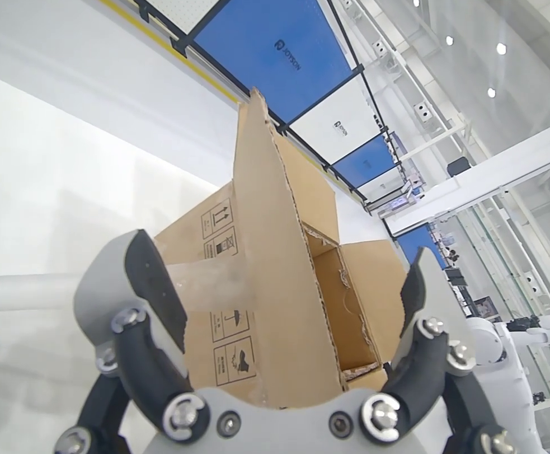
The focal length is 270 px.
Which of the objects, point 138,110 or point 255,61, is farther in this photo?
point 255,61

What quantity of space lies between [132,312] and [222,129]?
86.83 inches

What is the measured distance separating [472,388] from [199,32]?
8.575 feet

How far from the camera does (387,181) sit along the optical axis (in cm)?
528.9

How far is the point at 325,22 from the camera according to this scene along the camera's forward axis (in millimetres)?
2237

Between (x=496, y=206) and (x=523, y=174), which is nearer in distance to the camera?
(x=523, y=174)

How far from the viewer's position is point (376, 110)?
3.366m

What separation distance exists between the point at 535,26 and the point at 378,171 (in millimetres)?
4568

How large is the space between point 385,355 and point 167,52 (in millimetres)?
2304

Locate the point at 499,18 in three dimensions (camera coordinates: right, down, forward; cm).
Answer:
(487.4, -457.8, 526.4)

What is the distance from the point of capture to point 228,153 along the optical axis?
2.006 metres

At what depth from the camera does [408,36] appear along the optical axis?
656.1cm

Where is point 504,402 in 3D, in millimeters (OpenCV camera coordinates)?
(440, 337, 452)

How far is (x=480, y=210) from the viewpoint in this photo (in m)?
6.533

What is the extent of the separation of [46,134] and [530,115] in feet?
26.354

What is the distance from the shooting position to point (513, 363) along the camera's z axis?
1.510 ft

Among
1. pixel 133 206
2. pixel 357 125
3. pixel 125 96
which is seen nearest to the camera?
pixel 133 206

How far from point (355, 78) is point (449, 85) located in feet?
17.220

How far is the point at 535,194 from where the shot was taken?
5.907 meters

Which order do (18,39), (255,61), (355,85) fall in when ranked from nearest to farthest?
(18,39) < (255,61) < (355,85)

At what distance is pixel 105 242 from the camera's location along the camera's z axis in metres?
0.327

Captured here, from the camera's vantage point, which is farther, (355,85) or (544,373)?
(544,373)

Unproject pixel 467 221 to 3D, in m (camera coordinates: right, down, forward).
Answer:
(4.989, -0.133, 6.641)
